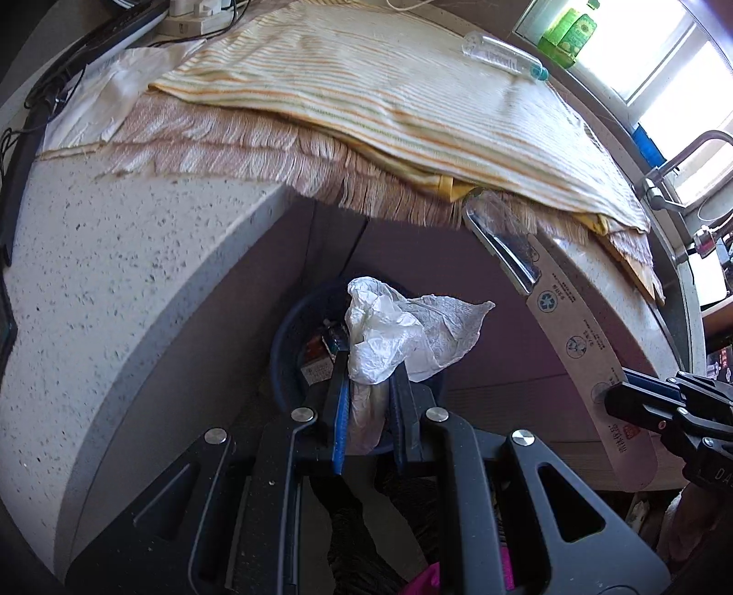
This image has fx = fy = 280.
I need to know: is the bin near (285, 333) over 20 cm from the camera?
Yes.
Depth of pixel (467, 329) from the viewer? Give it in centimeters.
14.0 cm.
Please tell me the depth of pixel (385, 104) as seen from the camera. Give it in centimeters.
17.3 cm.
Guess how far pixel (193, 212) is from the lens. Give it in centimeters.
12.0 cm.
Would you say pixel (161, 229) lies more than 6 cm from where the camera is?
Yes.
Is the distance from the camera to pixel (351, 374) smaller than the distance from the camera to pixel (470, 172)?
Yes.
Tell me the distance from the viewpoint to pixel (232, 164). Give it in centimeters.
13.3 cm.
